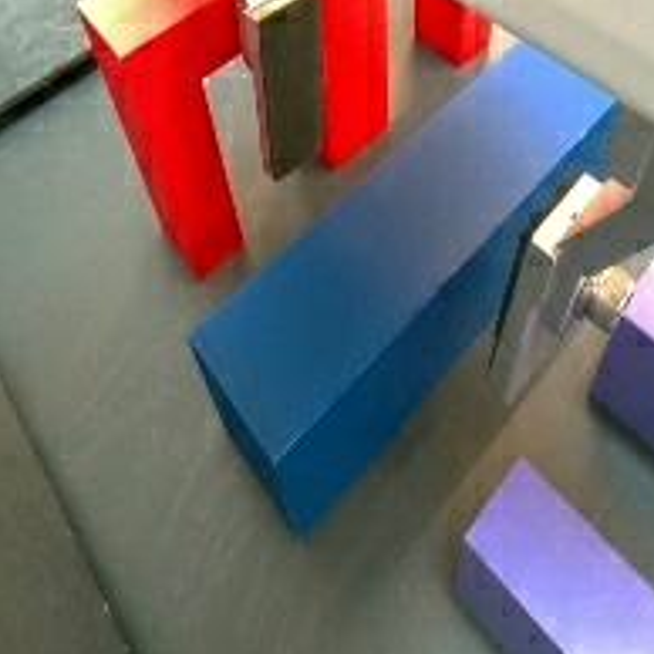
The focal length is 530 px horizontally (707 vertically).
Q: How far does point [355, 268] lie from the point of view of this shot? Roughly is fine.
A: Roughly 14 centimeters.
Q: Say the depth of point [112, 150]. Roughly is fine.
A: 23 centimeters, roughly.
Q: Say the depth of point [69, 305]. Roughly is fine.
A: Estimated at 20 centimeters.
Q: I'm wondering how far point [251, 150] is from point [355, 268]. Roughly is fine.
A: roughly 10 centimeters
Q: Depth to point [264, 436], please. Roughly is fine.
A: Approximately 12 centimeters.
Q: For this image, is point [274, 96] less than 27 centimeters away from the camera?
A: yes
